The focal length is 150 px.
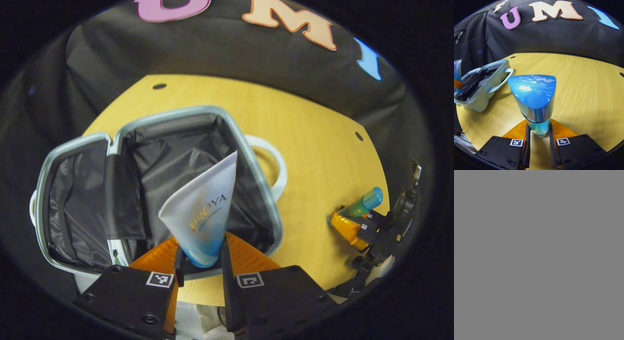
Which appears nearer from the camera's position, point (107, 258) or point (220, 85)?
point (107, 258)

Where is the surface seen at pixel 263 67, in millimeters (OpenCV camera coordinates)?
(153, -431, 429)

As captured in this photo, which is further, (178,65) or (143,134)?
(178,65)

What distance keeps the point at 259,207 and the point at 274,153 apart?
0.120 metres

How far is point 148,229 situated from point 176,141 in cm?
20.1

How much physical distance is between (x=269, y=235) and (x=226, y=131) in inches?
8.56

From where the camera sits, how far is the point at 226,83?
1.619 feet

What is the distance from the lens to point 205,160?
0.281m

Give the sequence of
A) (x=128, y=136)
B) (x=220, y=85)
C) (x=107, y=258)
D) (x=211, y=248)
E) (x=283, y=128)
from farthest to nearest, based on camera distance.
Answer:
(x=220, y=85) → (x=283, y=128) → (x=128, y=136) → (x=107, y=258) → (x=211, y=248)

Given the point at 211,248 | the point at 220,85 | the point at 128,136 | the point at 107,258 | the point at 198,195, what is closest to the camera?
the point at 198,195

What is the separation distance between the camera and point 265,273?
64 mm

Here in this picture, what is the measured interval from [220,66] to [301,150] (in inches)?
17.96

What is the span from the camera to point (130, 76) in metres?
0.487

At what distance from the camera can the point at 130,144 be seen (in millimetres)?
254

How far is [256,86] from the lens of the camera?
511mm

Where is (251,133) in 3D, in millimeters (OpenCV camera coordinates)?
(61, -100, 359)

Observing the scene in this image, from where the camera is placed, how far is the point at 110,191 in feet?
0.565

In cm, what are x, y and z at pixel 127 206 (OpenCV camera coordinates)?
(-14.5, 6.2, 18.3)

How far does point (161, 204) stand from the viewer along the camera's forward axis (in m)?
0.228

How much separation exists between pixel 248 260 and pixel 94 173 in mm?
293

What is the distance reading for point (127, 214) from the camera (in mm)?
175

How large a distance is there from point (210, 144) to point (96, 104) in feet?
2.843

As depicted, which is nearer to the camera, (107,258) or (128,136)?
(107,258)
